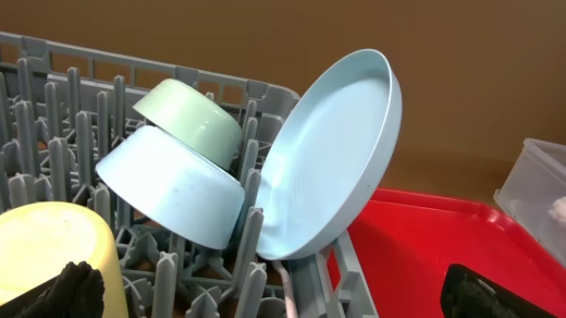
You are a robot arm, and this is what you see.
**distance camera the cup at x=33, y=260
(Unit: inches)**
5.5 in

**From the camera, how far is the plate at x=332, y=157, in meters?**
0.304 m

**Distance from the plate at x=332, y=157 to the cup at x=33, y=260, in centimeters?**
22.3 cm

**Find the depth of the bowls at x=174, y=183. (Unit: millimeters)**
228 mm

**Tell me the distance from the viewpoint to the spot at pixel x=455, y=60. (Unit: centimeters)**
60.7 cm

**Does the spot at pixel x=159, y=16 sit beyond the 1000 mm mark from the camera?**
No

